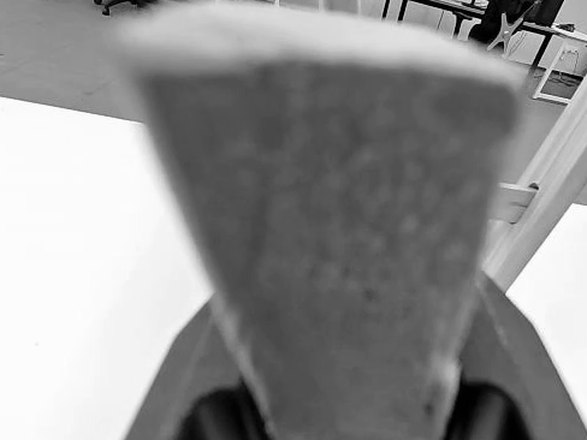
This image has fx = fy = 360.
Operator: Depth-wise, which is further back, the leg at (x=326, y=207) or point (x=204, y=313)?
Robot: Probably point (x=204, y=313).
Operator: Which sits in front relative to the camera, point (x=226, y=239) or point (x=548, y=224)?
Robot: Point (x=226, y=239) is in front.
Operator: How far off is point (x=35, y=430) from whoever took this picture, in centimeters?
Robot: It's roughly 22.7 centimeters from the lens.
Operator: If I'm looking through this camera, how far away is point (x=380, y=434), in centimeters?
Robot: 6.1 centimeters.
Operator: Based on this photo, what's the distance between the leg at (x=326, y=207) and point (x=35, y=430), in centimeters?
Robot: It's about 26.8 centimeters.
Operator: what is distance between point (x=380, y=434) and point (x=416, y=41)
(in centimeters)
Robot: Around 6.1 centimeters, point to point.
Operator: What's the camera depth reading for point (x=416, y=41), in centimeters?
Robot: That's 3.9 centimeters.
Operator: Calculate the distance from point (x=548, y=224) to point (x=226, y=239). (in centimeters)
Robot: 22.6 centimeters or so.
